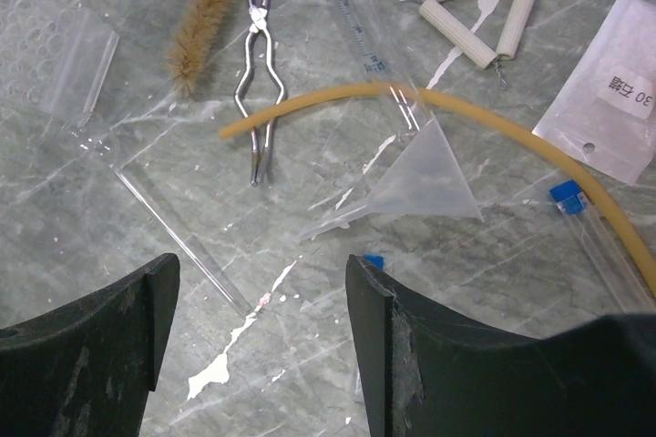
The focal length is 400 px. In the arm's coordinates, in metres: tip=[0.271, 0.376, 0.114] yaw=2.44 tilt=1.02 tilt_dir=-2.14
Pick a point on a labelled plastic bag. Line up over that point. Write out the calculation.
Labelled plastic bag: at (613, 101)
Spot straight below the gripper: (303, 267)
Gap right in the image ≈ 0.176 m
Gap up in the image ≈ 0.091 m
Image right, in the arm's axes = (cos(yaw), sin(yaw)) = (cos(2.44), sin(2.44)) = (-0.764, 0.645)
Image up, in the arm's axes = (-sin(yaw), cos(yaw)) = (-0.645, -0.764)
Move = gap right × image right + gap up × image up = 0.176 × (-0.764, 0.645) + 0.091 × (-0.645, -0.764) = (-0.193, 0.044) m
New position = tip + move = (0.271, 0.376) + (-0.193, 0.044) = (0.078, 0.420) m
Distance to move = √((-0.193)² + 0.044²) = 0.198 m
Lined up already (within 0.02 m)? 0.198 ≥ 0.02, so no
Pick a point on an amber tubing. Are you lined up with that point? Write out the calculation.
Amber tubing: at (466, 104)
Spot straight below the gripper: (303, 267)
Gap right in the image ≈ 0.100 m
Gap up in the image ≈ 0.096 m
Image right, in the arm's axes = (cos(yaw), sin(yaw)) = (cos(2.44), sin(2.44)) = (-0.764, 0.645)
Image up, in the arm's axes = (-sin(yaw), cos(yaw)) = (-0.645, -0.764)
Move = gap right × image right + gap up × image up = 0.100 × (-0.764, 0.645) + 0.096 × (-0.645, -0.764) = (-0.138, -0.009) m
New position = tip + move = (0.271, 0.376) + (-0.138, -0.009) = (0.133, 0.367) m
Distance to move = √((-0.138)² + (-0.009)²) = 0.138 m
Lined up (within 0.02 m)? 0.138 ≥ 0.02, so no
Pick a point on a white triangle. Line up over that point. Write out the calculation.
White triangle: at (466, 31)
Spot straight below the gripper: (303, 267)
Gap right in the image ≈ 0.101 m
Gap up in the image ≈ 0.139 m
Image right, in the arm's axes = (cos(yaw), sin(yaw)) = (cos(2.44), sin(2.44)) = (-0.764, 0.645)
Image up, in the arm's axes = (-sin(yaw), cos(yaw)) = (-0.645, -0.764)
Move = gap right × image right + gap up × image up = 0.101 × (-0.764, 0.645) + 0.139 × (-0.645, -0.764) = (-0.167, -0.041) m
New position = tip + move = (0.271, 0.376) + (-0.167, -0.041) = (0.104, 0.335) m
Distance to move = √((-0.167)² + (-0.041)²) = 0.172 m
Lined up already (within 0.02 m)? 0.172 ≥ 0.02, so no
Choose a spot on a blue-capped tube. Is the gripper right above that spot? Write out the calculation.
Blue-capped tube: at (567, 195)
Spot straight below the gripper: (303, 267)
Gap right in the image ≈ 0.147 m
Gap up in the image ≈ 0.039 m
Image right, in the arm's axes = (cos(yaw), sin(yaw)) = (cos(2.44), sin(2.44)) = (-0.764, 0.645)
Image up, in the arm's axes = (-sin(yaw), cos(yaw)) = (-0.645, -0.764)
Move = gap right × image right + gap up × image up = 0.147 × (-0.764, 0.645) + 0.039 × (-0.645, -0.764) = (-0.137, 0.065) m
New position = tip + move = (0.271, 0.376) + (-0.137, 0.065) = (0.134, 0.441) m
Distance to move = √((-0.137)² + 0.065²) = 0.152 m
Lined up (within 0.02 m)? 0.152 ≥ 0.02, so no
